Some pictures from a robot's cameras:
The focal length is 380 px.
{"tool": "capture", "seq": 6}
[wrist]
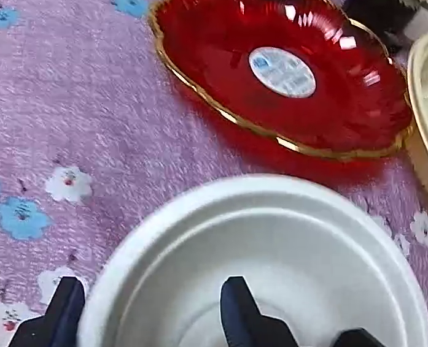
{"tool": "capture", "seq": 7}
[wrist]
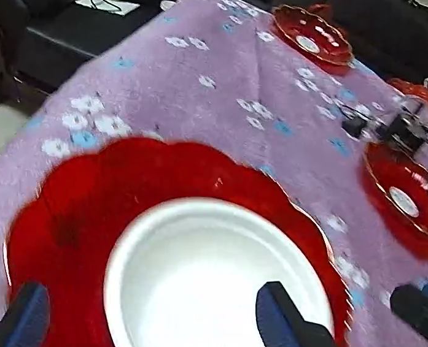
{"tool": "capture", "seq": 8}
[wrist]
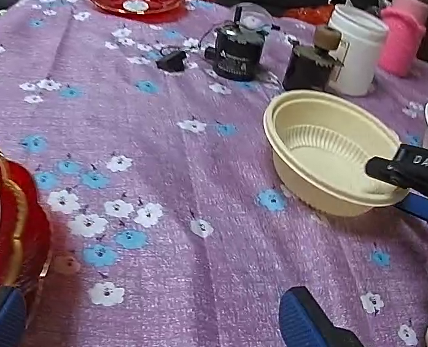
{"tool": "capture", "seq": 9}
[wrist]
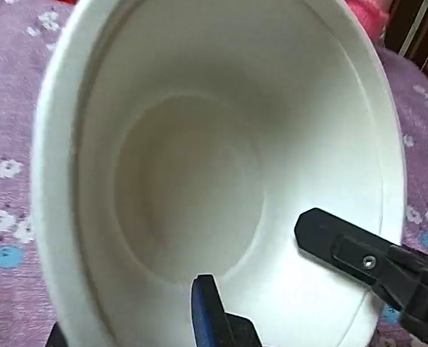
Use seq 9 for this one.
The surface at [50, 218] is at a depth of 0.066 m.
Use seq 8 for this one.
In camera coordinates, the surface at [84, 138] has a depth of 0.321 m.
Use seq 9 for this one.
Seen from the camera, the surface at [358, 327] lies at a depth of 0.132 m.
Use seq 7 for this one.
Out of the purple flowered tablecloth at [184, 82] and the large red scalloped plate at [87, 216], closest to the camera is the large red scalloped plate.
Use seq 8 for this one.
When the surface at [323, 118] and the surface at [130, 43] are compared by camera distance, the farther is the surface at [130, 43].
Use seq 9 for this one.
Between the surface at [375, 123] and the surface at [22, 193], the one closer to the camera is the surface at [375, 123].
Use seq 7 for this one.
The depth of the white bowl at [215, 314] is 0.220 m.
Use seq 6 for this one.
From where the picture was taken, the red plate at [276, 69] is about 0.228 m away.
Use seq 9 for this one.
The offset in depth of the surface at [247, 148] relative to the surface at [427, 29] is -1.113 m.
